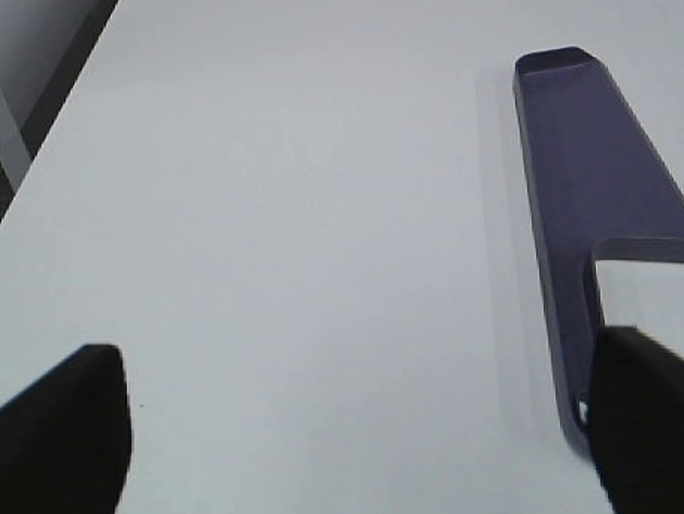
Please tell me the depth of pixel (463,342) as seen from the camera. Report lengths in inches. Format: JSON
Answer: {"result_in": 17}
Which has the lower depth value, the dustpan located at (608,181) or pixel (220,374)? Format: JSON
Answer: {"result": "pixel (220,374)"}
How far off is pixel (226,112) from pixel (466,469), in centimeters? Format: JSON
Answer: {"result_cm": 31}
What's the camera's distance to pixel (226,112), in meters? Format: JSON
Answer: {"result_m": 0.55}
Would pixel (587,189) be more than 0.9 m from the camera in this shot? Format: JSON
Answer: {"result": false}
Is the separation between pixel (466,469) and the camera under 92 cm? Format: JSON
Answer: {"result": true}
